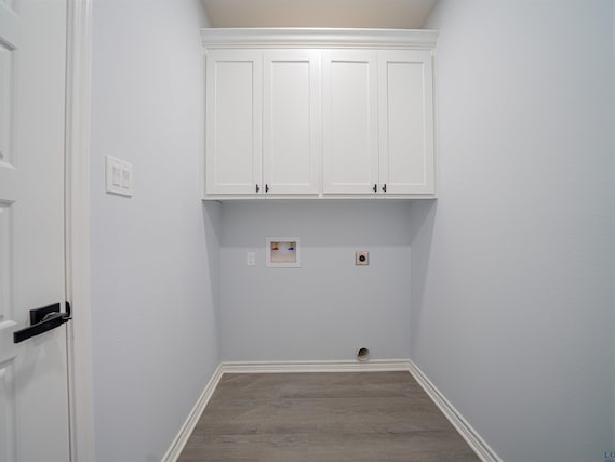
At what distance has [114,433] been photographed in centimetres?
94

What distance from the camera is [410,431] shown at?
61.5 inches

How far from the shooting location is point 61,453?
0.76 m

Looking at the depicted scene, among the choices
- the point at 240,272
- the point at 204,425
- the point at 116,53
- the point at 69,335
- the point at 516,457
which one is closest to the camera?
the point at 69,335

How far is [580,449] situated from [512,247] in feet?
2.45

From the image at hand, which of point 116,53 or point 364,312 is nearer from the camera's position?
point 116,53

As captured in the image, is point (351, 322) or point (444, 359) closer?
point (444, 359)

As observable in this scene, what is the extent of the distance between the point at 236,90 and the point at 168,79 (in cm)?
59

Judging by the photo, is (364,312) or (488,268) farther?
(364,312)

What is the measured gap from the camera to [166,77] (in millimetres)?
1346

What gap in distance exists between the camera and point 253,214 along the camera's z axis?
2.27 meters

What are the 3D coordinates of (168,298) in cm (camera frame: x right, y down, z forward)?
(-72, 34, 133)

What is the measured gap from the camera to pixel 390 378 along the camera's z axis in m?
2.12

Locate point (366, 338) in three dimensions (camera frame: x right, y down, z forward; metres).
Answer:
(0.52, 0.93, 2.26)

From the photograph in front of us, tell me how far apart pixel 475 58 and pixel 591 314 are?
1.37 metres

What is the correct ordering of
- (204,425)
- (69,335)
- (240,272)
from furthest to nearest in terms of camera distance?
1. (240,272)
2. (204,425)
3. (69,335)

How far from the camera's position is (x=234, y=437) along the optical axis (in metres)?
1.52

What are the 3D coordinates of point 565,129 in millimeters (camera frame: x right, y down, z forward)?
(944, -372, 941)

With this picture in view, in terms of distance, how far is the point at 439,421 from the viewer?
164 centimetres

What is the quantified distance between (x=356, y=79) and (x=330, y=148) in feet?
1.76

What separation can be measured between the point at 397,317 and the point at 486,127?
161cm

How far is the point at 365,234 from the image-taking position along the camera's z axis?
2.29 m

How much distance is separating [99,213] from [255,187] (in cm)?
106
